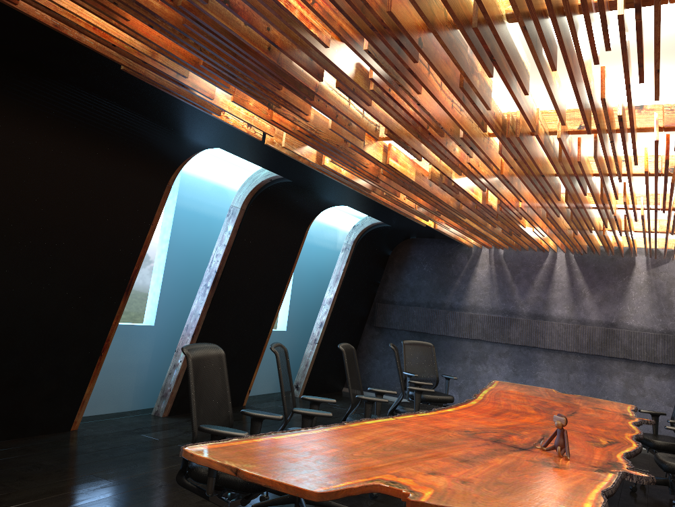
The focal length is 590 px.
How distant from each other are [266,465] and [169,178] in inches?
164

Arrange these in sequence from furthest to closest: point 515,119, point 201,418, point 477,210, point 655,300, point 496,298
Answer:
point 496,298
point 655,300
point 477,210
point 515,119
point 201,418

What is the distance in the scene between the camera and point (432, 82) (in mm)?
3567

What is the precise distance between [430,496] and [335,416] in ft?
21.7

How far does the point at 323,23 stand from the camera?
3016 mm

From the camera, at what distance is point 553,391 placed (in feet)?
26.9

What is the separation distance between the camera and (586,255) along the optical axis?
405 inches

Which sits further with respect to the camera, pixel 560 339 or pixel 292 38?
pixel 560 339

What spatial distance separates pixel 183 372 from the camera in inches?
305

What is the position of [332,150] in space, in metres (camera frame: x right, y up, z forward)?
(-0.05, 0.92, 5.20)

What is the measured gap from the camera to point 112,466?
5471 millimetres

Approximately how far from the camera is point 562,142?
4.28m

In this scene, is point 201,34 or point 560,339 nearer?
point 201,34

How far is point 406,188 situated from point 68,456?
4.13 metres

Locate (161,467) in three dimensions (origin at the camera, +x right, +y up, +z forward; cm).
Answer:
(-157, -188, 561)

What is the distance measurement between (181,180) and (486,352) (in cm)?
613

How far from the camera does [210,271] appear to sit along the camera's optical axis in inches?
302

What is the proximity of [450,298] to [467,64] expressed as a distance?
8.36m

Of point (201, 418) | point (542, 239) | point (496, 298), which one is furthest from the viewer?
point (496, 298)

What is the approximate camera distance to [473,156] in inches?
207

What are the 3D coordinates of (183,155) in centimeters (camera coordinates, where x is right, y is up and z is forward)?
(-165, 104, 621)

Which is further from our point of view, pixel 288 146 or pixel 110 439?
pixel 110 439

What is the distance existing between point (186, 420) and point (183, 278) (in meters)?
1.89
